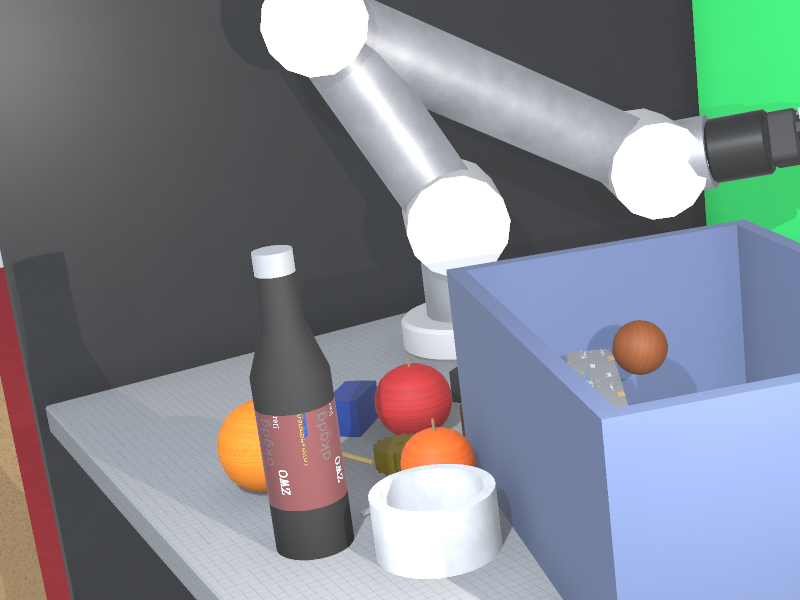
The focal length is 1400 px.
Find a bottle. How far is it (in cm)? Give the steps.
Location: (296, 419)
Opposite edges: (271, 246), (316, 558)
Apparent size = sqrt((316 - 271)^2 + (558 - 246)^2) = 315 px
Physical size ≈ 23.5 cm
Depth = focal length * physical size / apparent size = 1400 * 23.5 / 315 = 104.4 cm
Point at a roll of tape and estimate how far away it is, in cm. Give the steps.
Location: (437, 531)
Opposite edges: (373, 529), (498, 513)
Apparent size = sqrt((498 - 373)^2 + (529 - 513)^2) = 126 px
Physical size ≈ 9.0 cm
Depth = focal length * physical size / apparent size = 1400 * 9.0 / 126 = 100.0 cm
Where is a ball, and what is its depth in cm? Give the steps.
Location: (640, 347)
Opposite edges: (612, 347), (667, 347)
Apparent size = 667 - 612 = 55 px
Physical size ≈ 4.2 cm
Depth = focal length * physical size / apparent size = 1400 * 4.2 / 55 = 106.9 cm
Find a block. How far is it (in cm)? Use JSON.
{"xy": [355, 407], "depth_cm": 126.6}
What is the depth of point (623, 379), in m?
1.178
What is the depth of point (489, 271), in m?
1.131
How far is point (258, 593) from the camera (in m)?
0.998
